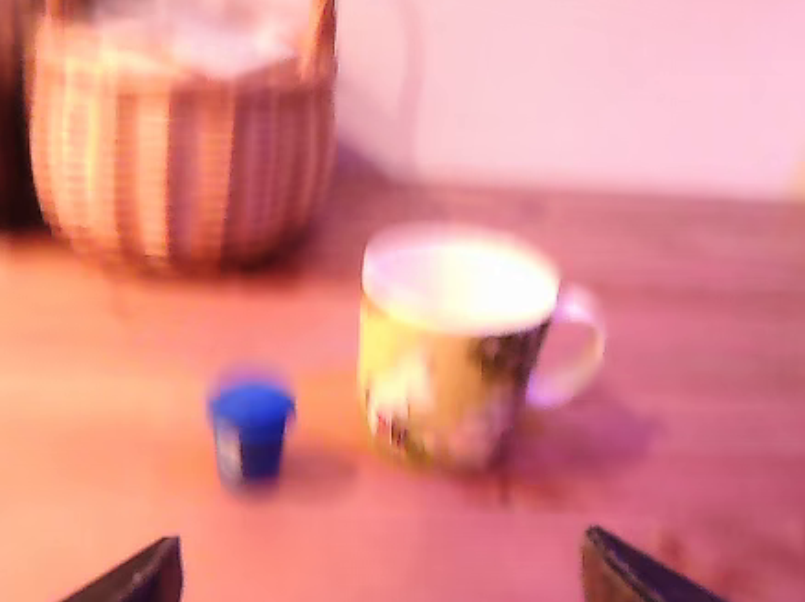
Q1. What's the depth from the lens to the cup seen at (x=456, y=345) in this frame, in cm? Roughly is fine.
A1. 32

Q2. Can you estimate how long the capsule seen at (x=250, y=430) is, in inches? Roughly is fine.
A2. 2

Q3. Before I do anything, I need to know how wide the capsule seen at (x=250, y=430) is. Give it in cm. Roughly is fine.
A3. 3

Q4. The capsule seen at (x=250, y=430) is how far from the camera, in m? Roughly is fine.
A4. 0.31

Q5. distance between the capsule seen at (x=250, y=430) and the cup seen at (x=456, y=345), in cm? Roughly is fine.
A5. 8

